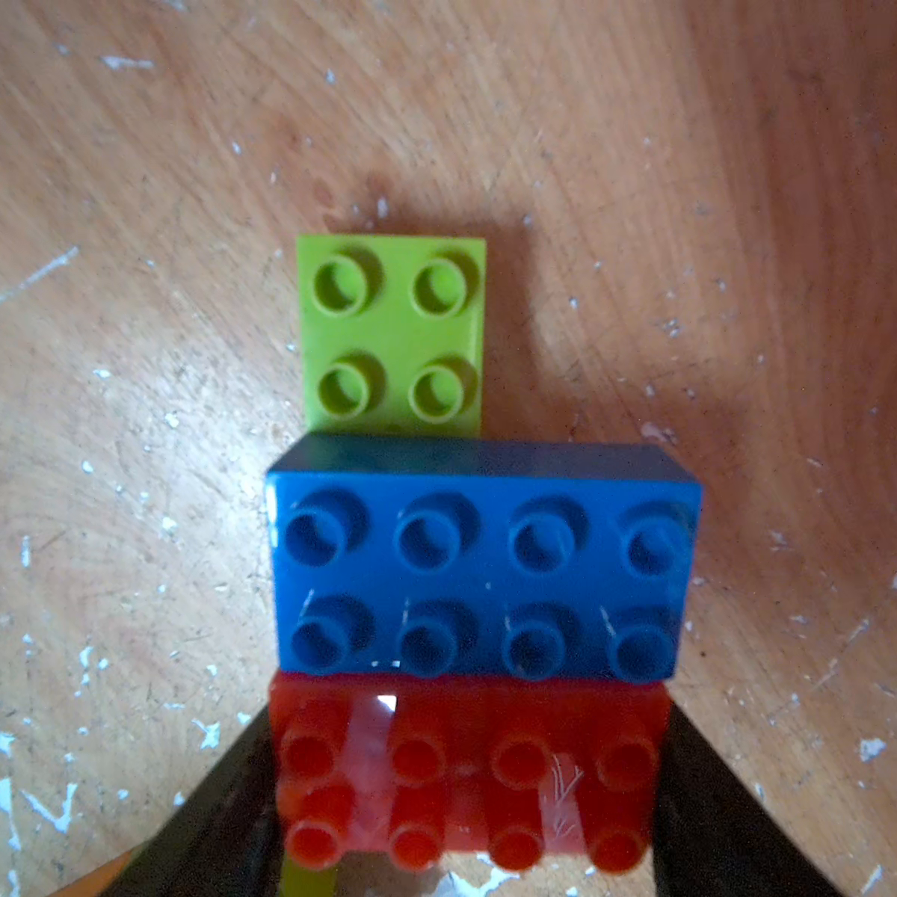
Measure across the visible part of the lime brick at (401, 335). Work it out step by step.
True size ≈ 3.0 cm
Edge pixels: (300, 333), (483, 337)
Apparent size = sqrt((483 - 300)^2 + (337 - 333)^2) = 183 px
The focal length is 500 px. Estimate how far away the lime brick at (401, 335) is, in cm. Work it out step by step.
Depth = focal length * true size / apparent size = 500 * 3.0 / 183 = 8.2 cm
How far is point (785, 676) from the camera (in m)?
0.13
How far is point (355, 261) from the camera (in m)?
0.08
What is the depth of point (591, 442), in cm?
11.3
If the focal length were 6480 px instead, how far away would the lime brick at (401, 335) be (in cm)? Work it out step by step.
Depth = focal length * true size / apparent size = 6480 * 3.0 / 183 = 106.2 cm
